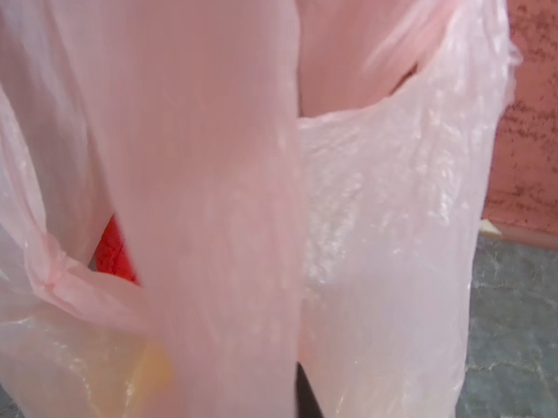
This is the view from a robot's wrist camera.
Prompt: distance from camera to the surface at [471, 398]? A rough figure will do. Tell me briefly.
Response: Approximately 284 mm.

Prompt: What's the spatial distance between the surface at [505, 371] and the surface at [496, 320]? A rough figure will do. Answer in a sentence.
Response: It comes to 42 mm.

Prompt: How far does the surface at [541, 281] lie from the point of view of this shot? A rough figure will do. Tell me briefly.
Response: Depth: 355 mm.

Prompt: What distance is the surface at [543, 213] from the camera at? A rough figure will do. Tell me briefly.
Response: About 377 mm.

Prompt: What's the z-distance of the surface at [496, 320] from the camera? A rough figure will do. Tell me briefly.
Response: 323 mm.

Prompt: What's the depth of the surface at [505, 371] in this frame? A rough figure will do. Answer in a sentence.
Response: The depth is 302 mm.

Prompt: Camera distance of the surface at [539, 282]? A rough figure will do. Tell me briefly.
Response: Maybe 353 mm.

